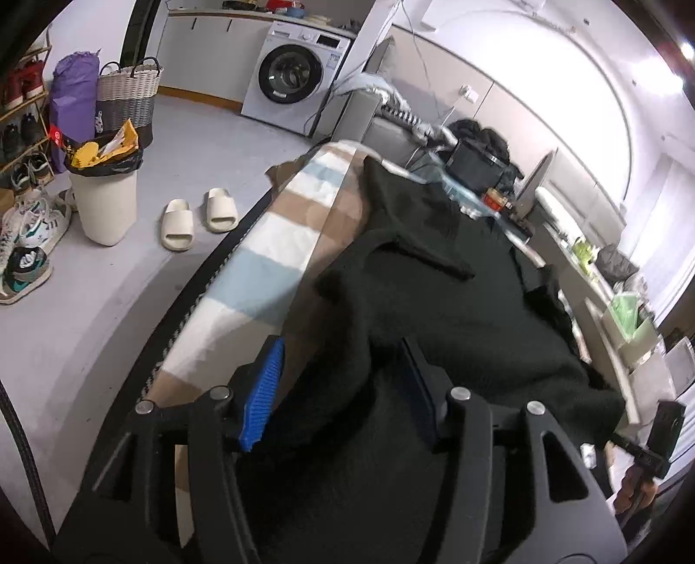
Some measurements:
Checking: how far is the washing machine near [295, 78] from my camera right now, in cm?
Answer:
Approx. 177 cm
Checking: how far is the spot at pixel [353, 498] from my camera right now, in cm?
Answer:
Approx. 13 cm
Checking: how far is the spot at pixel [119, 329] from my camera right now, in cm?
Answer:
Approx. 57 cm
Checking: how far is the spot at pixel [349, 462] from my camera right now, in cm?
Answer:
Approx. 14 cm
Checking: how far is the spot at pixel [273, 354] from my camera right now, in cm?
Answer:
Approx. 11 cm
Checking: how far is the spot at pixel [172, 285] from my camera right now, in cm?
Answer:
Approx. 75 cm
